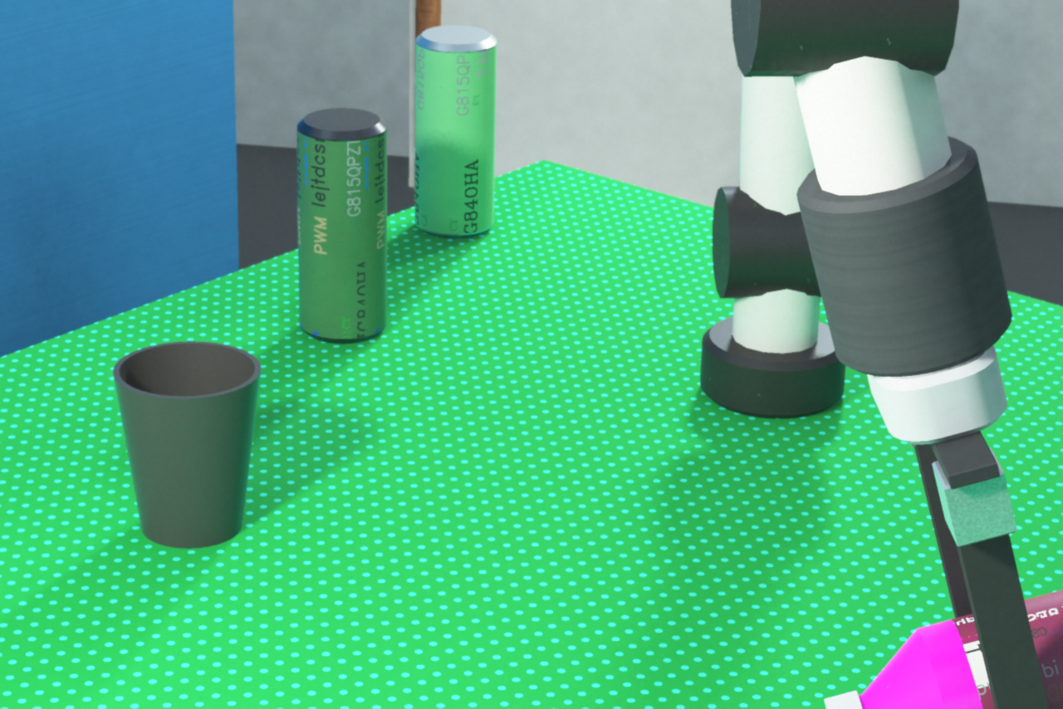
Q: Which is nearer to us in this shot, the can near x=342, y=225 or the cup near x=188, y=438?
A: Between the can near x=342, y=225 and the cup near x=188, y=438, the one closer to the camera is the cup.
Q: Estimate the true distance between point x=976, y=241 and the cup near x=188, y=438.
A: Going straight from point x=976, y=241 to the cup near x=188, y=438 covers 0.50 m.
Q: As seen in the photo, which lies farther from the camera: point x=309, y=115 or point x=152, y=471?
A: Between point x=309, y=115 and point x=152, y=471, the greater distance from the camera belongs to point x=309, y=115.
Q: Can you tell how far point x=953, y=187 is from the camera?
A: The camera is separated from point x=953, y=187 by 0.95 m.
Q: Do you think point x=976, y=241 or point x=457, y=129 is closer to the camera?
A: Looking at point x=976, y=241 and point x=457, y=129, the camera sits closer to point x=976, y=241.
Q: Tell me which of point x=340, y=142 and point x=859, y=168 sits nearer to the lens.
A: Between point x=340, y=142 and point x=859, y=168, the one that comes first in depth is point x=859, y=168.
Q: What distance is there between point x=309, y=115 and the can near x=342, y=225?
A: Measured in 3D, the distance from point x=309, y=115 to the can near x=342, y=225 is 0.07 m.
Q: From point x=340, y=142, how far is point x=152, y=471?
A: Straight-line distance, point x=340, y=142 to point x=152, y=471: 0.30 m.
